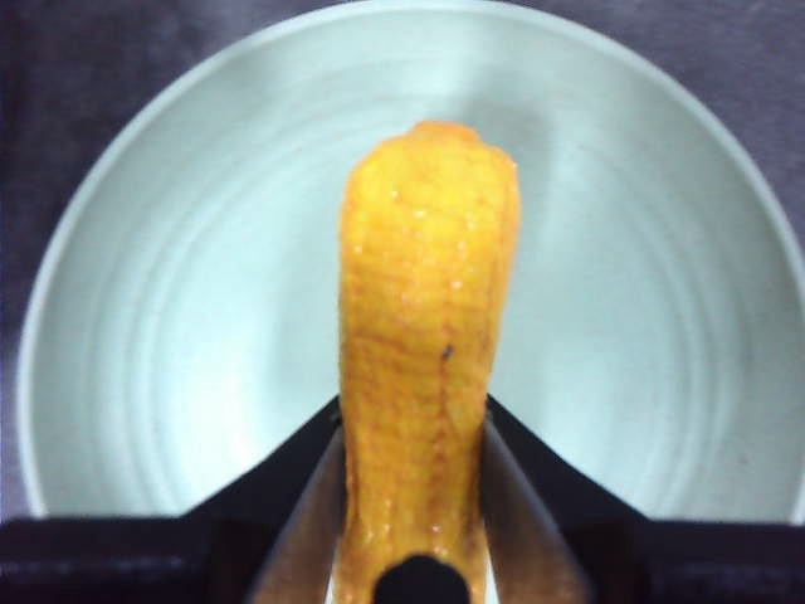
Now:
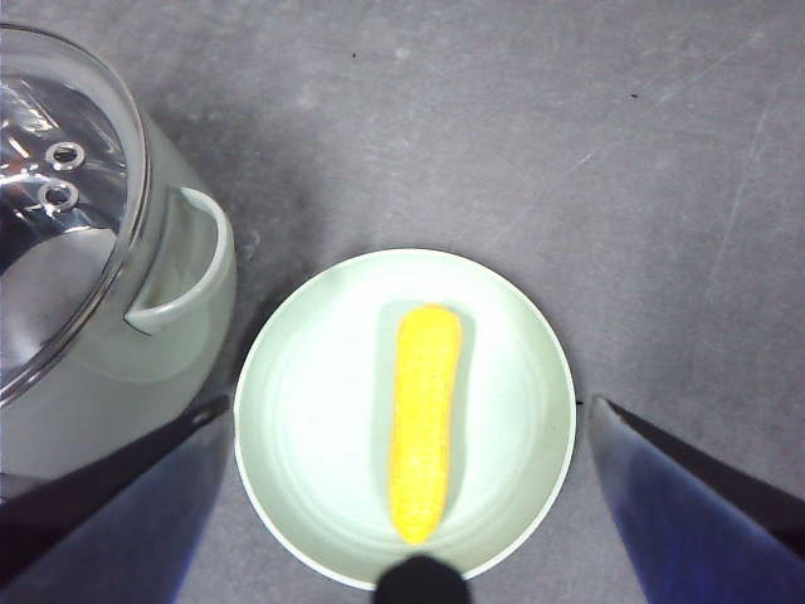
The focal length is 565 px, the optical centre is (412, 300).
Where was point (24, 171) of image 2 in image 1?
out of view
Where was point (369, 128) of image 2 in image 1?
out of view
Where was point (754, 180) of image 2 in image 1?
out of view
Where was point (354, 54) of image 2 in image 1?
out of view
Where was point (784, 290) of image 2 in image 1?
out of view
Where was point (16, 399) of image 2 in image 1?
out of view
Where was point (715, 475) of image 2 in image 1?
on the gripper
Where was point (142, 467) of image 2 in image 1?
on the gripper
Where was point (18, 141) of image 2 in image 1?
out of view
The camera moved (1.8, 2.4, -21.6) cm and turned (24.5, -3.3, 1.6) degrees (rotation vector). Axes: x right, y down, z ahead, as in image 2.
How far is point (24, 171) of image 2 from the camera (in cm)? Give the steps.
Same point in image 1: out of view, so can't triangulate
Depth ≈ 35.5 cm
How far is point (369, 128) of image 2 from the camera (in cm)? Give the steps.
Same point in image 1: out of view, so can't triangulate
Depth ≈ 44.7 cm
